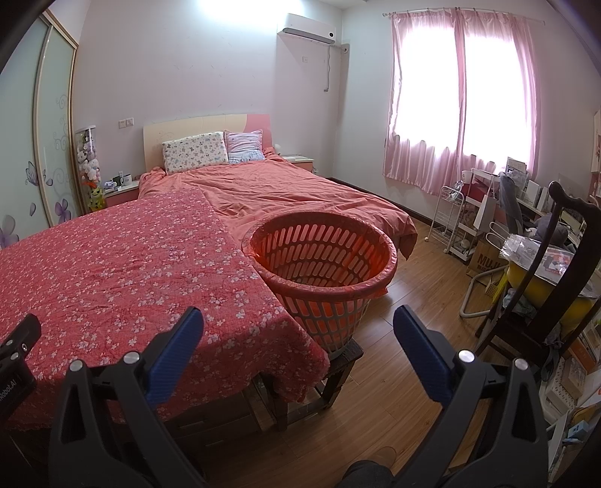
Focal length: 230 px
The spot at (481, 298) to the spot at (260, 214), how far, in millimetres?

It comes to 1603 mm.

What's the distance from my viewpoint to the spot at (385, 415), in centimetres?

It's about 69.4 cm away.

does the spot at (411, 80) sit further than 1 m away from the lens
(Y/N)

Y

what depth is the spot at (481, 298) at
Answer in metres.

Approximately 1.253 m.

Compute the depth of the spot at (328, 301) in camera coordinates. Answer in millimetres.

Around 301 mm.

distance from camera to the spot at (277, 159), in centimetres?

230.9 cm or so.

